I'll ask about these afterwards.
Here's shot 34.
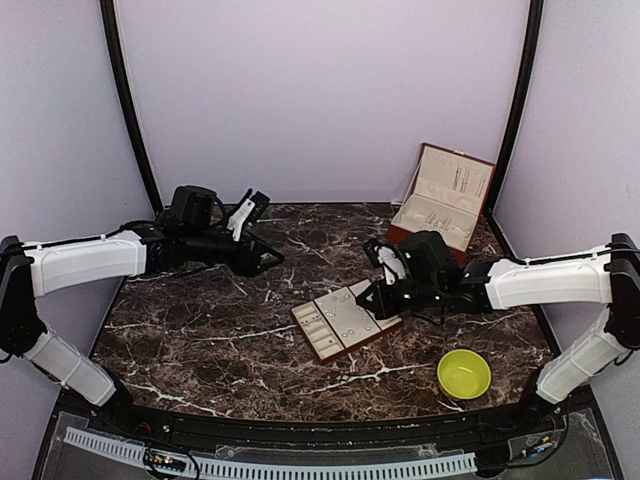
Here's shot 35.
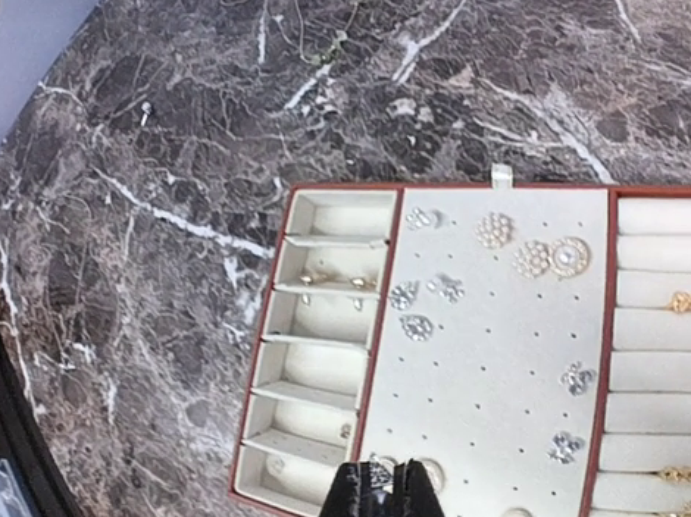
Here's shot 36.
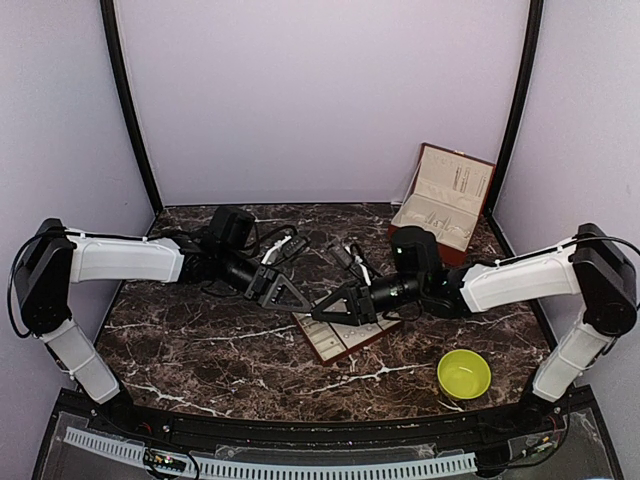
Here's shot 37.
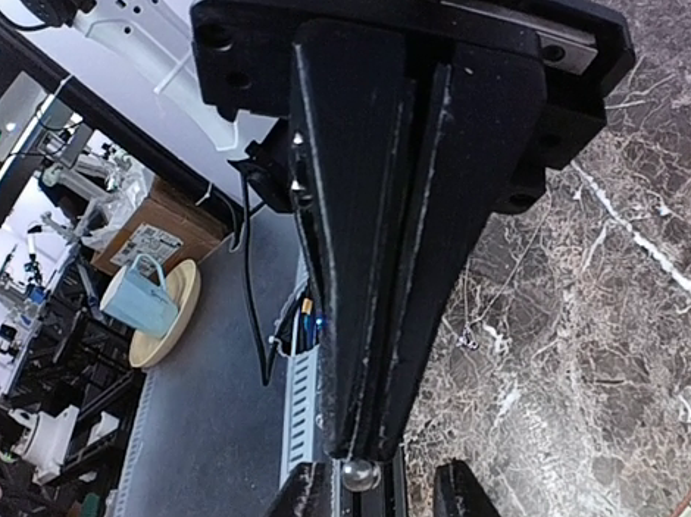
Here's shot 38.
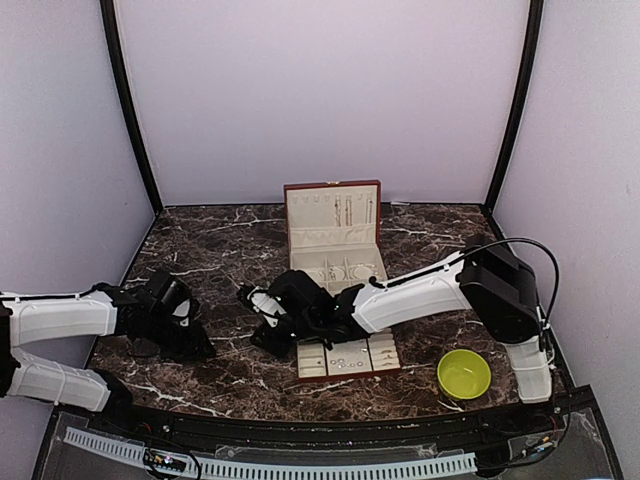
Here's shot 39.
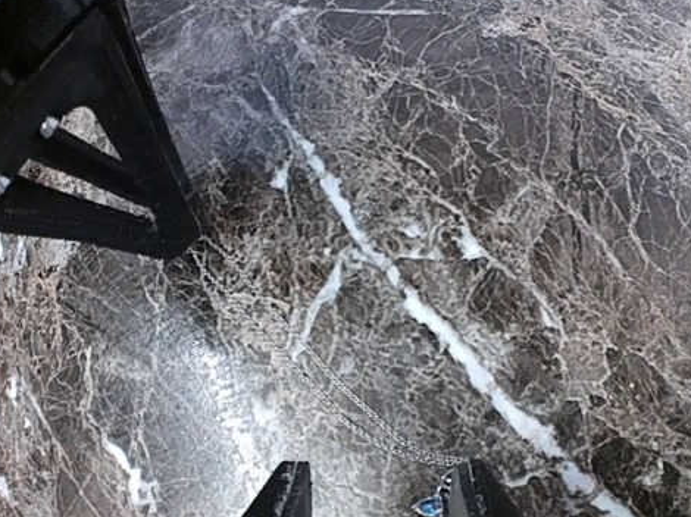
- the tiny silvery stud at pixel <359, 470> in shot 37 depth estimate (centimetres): 9.1
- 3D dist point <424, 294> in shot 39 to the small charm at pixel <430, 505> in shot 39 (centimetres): 6.3
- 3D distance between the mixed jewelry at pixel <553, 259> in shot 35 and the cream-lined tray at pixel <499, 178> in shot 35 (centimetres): 4.1
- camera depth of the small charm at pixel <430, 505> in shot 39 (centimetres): 12.9
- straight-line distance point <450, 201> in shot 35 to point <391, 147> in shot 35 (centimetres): 6.4
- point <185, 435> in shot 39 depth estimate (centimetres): 15.2
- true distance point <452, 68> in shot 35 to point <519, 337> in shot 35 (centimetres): 15.4
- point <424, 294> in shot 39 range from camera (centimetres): 15.1
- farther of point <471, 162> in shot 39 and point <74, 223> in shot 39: point <471, 162> in shot 39
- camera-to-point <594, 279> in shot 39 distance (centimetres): 14.0
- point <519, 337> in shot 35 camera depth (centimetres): 17.8
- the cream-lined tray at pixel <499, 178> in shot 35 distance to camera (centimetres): 19.6
